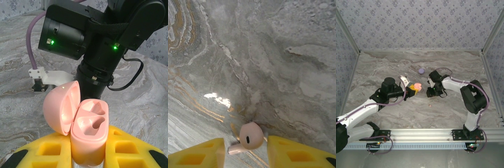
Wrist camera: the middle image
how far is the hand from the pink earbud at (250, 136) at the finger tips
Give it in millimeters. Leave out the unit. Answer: 11
